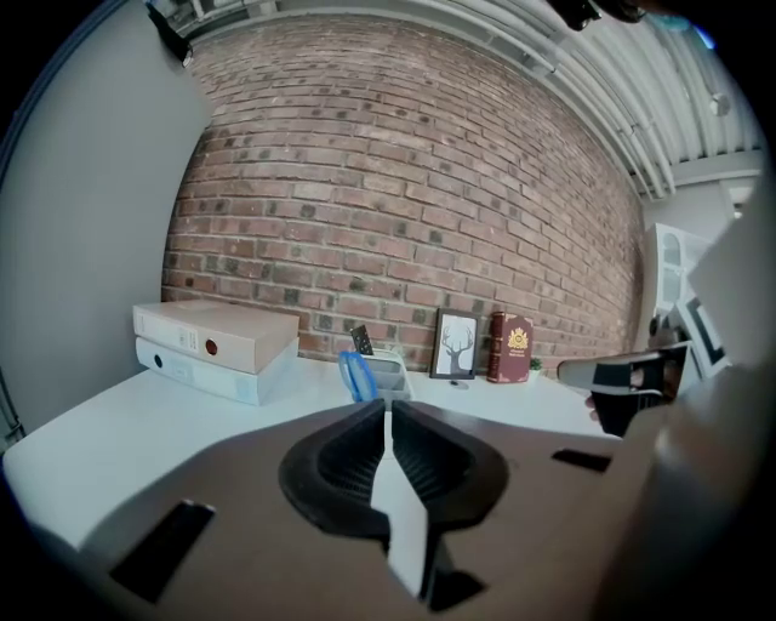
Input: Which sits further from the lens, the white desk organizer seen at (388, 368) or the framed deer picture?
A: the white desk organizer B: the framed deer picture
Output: B
